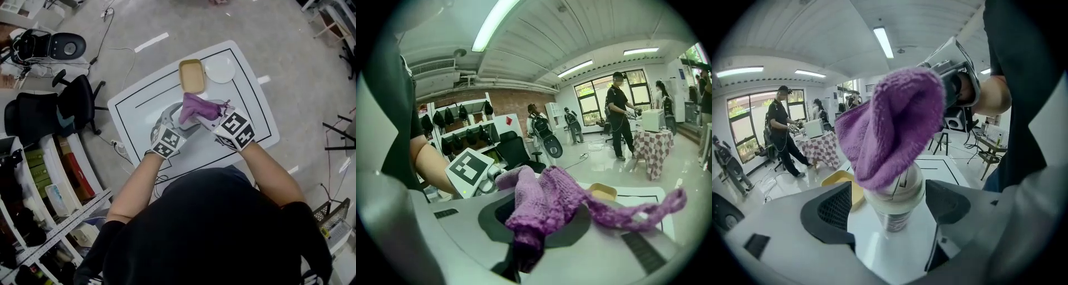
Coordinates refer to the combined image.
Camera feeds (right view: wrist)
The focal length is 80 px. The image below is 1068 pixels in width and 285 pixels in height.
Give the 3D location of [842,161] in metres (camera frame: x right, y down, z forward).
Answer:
(-1.263, 0.481, 1.958)

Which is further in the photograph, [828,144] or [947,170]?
[828,144]

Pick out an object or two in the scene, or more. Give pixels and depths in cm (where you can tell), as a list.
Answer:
- purple cloth [890, 128]
- checked table [820, 147]: 121.0 cm
- drink container [895, 214]

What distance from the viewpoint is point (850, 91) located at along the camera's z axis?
5172 mm

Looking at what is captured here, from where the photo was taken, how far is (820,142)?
1183 mm

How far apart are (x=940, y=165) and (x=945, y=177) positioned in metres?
0.09

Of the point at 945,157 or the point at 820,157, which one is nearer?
the point at 945,157

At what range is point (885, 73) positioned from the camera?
3550 millimetres

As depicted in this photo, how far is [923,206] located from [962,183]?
23.5cm

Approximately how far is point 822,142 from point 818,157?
327mm

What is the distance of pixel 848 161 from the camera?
1.576 feet

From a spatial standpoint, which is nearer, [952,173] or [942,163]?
[952,173]

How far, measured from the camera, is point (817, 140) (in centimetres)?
115.2

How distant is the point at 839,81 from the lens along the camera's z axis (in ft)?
12.37

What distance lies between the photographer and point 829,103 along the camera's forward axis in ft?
14.26

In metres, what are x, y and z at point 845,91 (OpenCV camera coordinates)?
(-3.304, -3.625, 5.022)

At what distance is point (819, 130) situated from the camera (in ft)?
3.94

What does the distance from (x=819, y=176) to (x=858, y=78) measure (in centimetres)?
473.5
